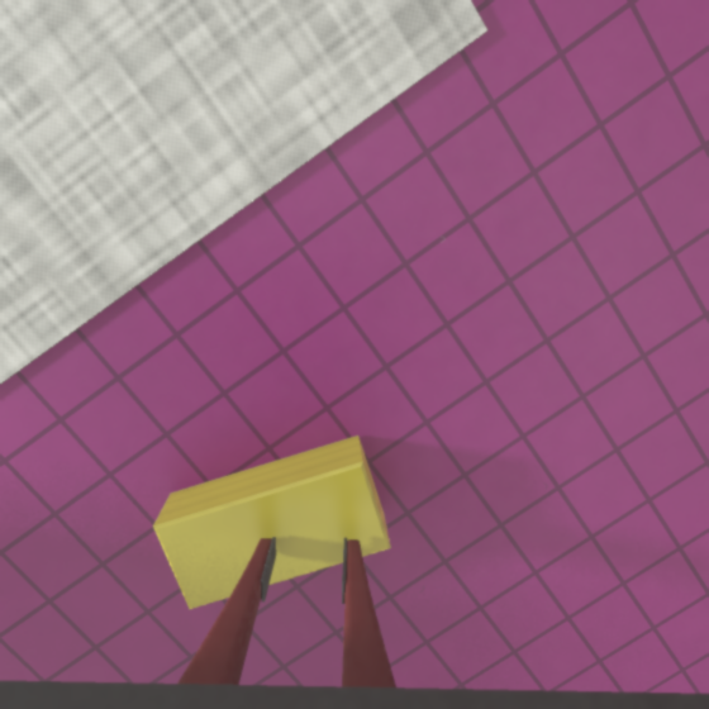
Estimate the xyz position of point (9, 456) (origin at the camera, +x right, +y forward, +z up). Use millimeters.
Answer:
(-83, 144, -25)

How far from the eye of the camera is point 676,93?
133 mm

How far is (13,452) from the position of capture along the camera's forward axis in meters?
0.14

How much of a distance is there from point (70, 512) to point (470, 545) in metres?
0.10

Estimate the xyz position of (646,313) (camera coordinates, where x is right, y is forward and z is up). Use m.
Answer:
(0.071, 0.144, 0.010)

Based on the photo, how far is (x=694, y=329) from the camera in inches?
5.75

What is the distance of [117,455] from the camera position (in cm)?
14.6

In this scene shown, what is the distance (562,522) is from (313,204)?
0.338 ft

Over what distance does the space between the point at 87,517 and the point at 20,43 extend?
0.353 ft

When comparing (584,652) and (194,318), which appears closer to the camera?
(194,318)

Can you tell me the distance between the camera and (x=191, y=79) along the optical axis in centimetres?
12.5

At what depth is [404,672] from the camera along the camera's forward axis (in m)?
0.17

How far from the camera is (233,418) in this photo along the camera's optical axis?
0.14 m

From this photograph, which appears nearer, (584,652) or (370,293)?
(370,293)

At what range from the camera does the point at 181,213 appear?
13.1cm

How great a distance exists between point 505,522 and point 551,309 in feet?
0.18
